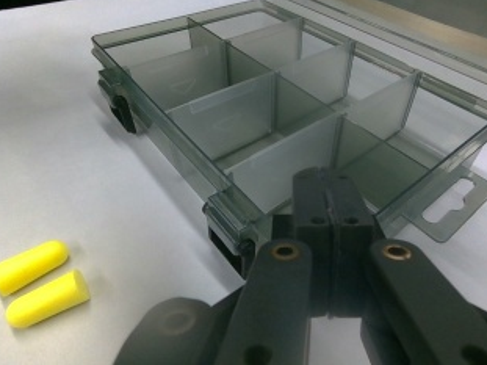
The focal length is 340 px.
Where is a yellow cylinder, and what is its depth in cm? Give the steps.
Pixel: (16, 271)
Endpoints: (23, 252), (36, 278)
Size in pixels = sqrt((36 - 23)^2 + (278 - 252)^2) = 29 px
Real size: about 1.1 cm
Distance = focal length * real size / size in pixels = 340 * 1.1 / 29 = 12.9 cm
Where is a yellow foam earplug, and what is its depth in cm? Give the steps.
Pixel: (61, 293)
Endpoints: (39, 287), (52, 314)
Size in pixels = sqrt((52 - 39)^2 + (314 - 287)^2) = 30 px
Real size: about 1.1 cm
Distance = focal length * real size / size in pixels = 340 * 1.1 / 30 = 12.5 cm
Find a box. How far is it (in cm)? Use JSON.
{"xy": [362, 82], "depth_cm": 21.9}
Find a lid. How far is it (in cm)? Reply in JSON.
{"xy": [470, 58], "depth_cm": 15.3}
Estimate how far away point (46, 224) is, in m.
0.155
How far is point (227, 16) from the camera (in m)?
0.241
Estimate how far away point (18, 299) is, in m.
0.120
